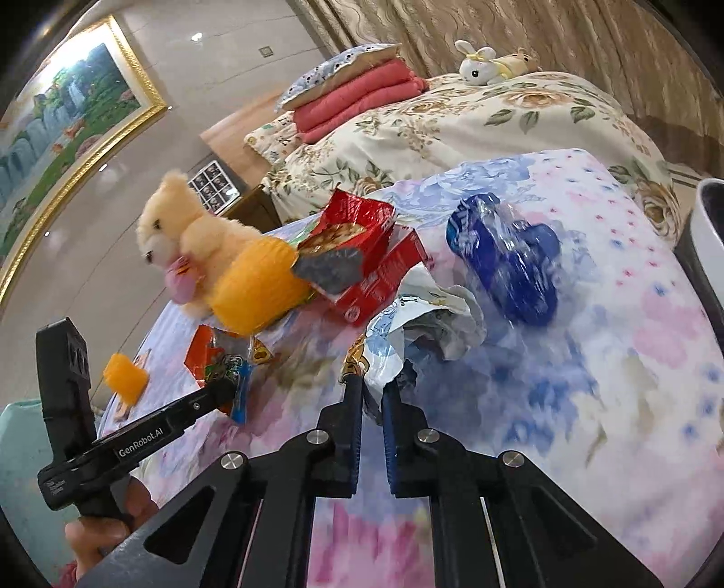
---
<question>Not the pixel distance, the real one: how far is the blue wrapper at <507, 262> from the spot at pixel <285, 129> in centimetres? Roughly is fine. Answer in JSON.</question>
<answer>{"result_cm": 151}</answer>
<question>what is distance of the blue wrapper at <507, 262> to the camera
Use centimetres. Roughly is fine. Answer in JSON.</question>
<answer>{"result_cm": 12}</answer>
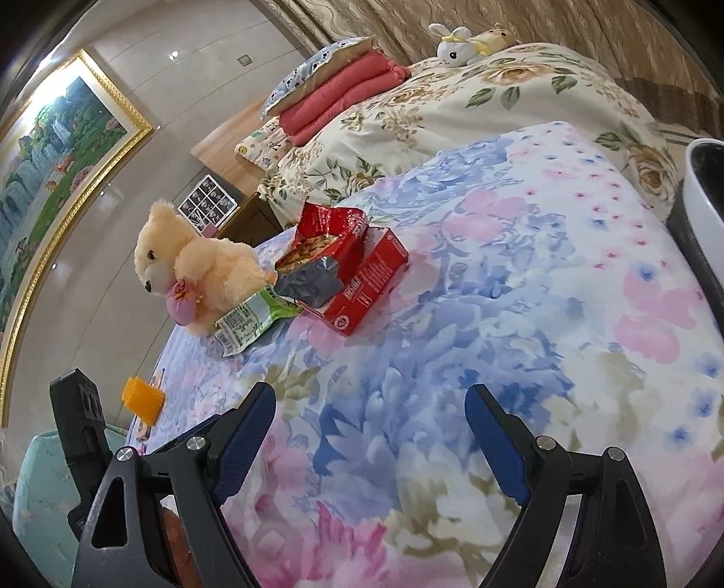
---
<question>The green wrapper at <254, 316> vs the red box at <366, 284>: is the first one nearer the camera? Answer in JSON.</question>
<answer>{"result": false}</answer>
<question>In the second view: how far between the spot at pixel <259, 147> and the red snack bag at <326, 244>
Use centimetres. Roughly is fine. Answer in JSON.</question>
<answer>{"result_cm": 137}</answer>
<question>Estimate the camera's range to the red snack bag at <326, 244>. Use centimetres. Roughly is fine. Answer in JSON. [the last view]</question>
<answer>{"result_cm": 18}</answer>
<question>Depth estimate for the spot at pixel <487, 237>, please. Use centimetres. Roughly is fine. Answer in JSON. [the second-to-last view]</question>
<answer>{"result_cm": 14}</answer>
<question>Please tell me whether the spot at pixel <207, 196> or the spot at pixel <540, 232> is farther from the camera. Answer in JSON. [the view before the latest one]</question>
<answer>{"result": "spot at pixel <207, 196>"}</answer>
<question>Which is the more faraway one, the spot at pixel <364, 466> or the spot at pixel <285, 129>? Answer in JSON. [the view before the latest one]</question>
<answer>{"result": "spot at pixel <285, 129>"}</answer>
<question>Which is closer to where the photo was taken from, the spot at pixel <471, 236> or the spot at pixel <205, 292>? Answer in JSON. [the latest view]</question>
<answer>{"result": "spot at pixel <471, 236>"}</answer>
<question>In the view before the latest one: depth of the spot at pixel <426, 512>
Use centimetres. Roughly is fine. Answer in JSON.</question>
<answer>{"result_cm": 10}</answer>
